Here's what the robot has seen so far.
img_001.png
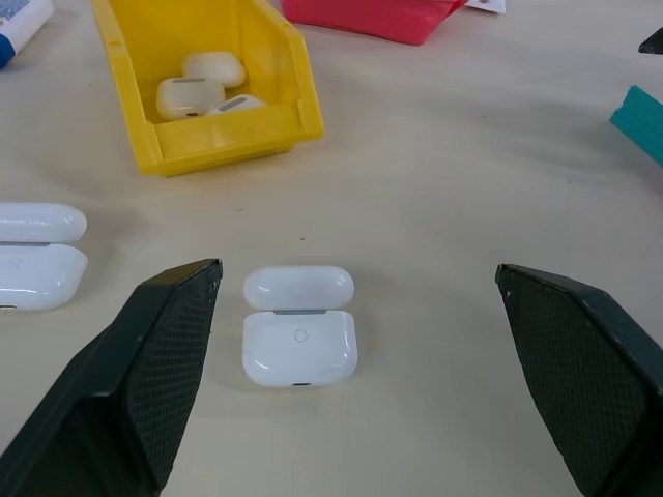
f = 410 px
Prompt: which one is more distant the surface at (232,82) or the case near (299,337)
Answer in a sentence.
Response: My answer is the surface at (232,82).

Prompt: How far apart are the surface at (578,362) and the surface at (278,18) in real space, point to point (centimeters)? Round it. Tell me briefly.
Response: ~29 cm

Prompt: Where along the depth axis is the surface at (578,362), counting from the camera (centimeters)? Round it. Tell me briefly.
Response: Approximately 7 cm.

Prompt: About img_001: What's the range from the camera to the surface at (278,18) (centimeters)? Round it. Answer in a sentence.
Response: That's 28 cm.

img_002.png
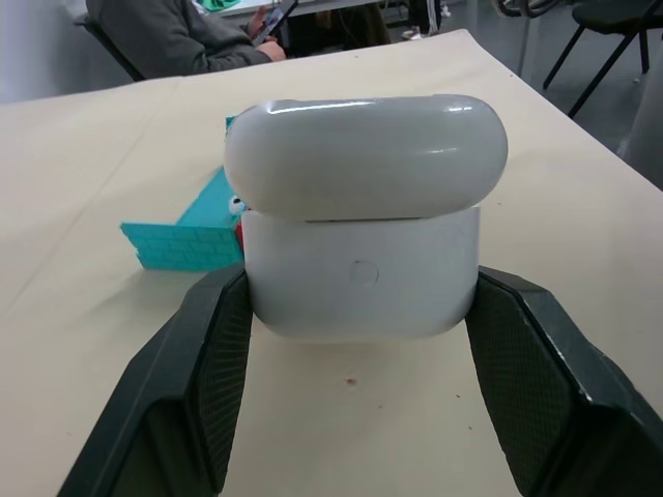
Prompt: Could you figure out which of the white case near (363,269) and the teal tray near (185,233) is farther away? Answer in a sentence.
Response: The teal tray, it's more distant.

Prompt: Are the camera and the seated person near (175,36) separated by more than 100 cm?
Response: Nope

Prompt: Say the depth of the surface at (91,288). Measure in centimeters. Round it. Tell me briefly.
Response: Depth: 27 cm.

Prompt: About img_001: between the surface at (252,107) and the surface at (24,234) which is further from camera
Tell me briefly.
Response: Probably the surface at (252,107).

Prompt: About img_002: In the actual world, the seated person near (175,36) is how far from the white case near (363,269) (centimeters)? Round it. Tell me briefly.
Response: About 93 cm.

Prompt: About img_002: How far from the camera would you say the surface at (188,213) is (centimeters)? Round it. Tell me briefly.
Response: Somewhere near 29 cm.

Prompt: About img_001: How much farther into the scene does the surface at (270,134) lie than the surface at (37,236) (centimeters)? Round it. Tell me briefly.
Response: Something like 6 cm.

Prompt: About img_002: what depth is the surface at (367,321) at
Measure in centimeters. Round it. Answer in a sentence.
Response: It's 9 cm away.

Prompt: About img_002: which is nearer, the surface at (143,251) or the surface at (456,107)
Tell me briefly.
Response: Going with the surface at (456,107).

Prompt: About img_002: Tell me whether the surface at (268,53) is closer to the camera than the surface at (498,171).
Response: Nope

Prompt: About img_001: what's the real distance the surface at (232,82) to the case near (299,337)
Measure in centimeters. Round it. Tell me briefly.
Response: roughly 24 cm

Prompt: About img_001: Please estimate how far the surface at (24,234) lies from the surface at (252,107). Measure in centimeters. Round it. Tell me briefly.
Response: Around 16 cm, point to point.

